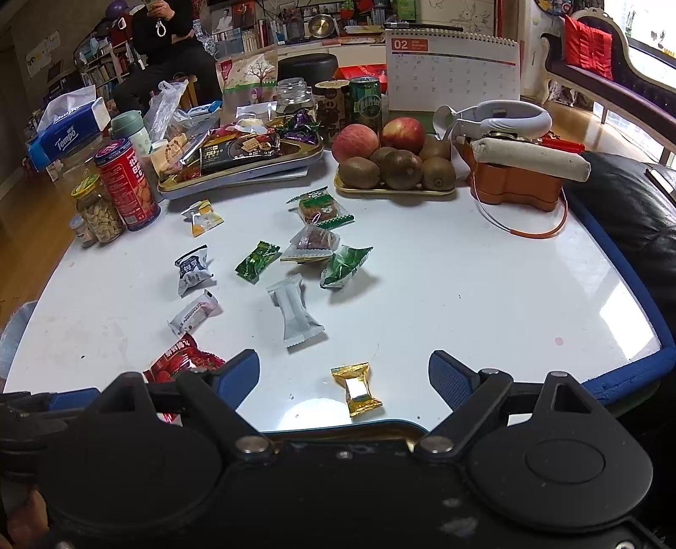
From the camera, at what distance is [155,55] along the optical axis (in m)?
1.24

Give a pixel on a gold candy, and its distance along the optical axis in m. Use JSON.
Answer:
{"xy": [357, 389], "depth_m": 0.256}

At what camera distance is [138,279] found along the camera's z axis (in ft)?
1.29

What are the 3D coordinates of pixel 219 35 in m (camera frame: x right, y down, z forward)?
(-1.088, -2.072, 1.951)

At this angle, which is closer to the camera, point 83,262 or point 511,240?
point 511,240

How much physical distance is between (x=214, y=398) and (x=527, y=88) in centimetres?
286.6

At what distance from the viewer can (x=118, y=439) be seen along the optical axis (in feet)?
0.15

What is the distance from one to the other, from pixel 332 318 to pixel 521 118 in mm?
407

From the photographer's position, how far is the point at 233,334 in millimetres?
322

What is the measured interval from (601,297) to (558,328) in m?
0.10

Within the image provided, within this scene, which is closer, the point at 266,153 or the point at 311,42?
the point at 266,153

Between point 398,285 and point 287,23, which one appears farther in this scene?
point 287,23

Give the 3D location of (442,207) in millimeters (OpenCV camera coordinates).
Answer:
(142, -102, 444)

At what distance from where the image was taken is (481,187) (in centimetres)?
43.5

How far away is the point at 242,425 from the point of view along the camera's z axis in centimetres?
6.1

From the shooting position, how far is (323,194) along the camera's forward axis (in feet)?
1.46

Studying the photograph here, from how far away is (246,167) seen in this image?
474 mm

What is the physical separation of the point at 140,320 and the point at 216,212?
222 mm
